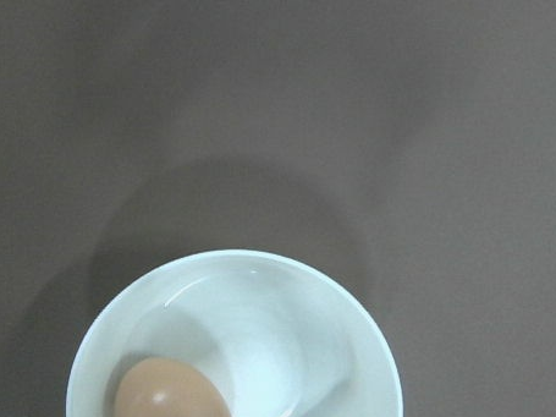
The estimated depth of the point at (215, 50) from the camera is 24.1 cm.
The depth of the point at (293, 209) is 24.9 cm.
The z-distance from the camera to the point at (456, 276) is 25.3 cm.
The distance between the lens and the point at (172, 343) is 24.6 cm.
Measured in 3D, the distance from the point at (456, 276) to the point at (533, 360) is 5.1 cm.
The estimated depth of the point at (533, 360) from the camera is 25.7 cm.
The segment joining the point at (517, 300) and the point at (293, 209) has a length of 10.7 cm.
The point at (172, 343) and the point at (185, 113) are 9.9 cm apart.
